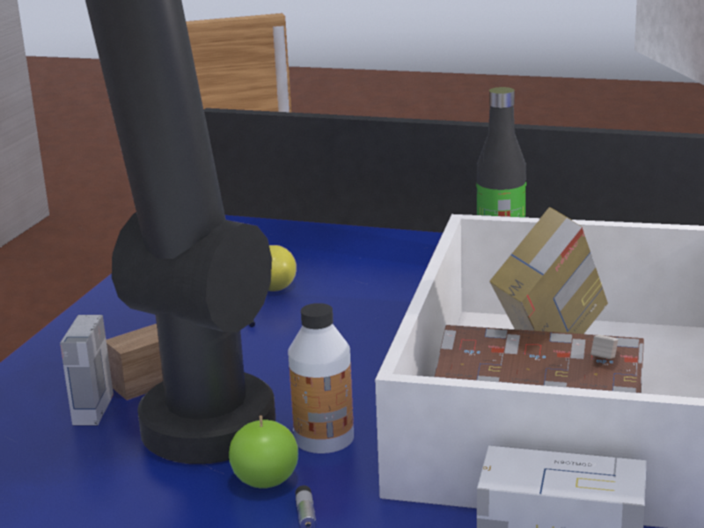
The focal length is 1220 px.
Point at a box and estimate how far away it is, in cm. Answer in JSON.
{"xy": [551, 279], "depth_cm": 115.8}
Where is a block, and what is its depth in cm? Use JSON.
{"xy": [604, 347], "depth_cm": 112.6}
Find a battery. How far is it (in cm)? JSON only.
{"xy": [305, 507], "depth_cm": 105.4}
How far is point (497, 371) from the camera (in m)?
1.145
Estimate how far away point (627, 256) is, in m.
1.354
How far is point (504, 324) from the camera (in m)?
1.394
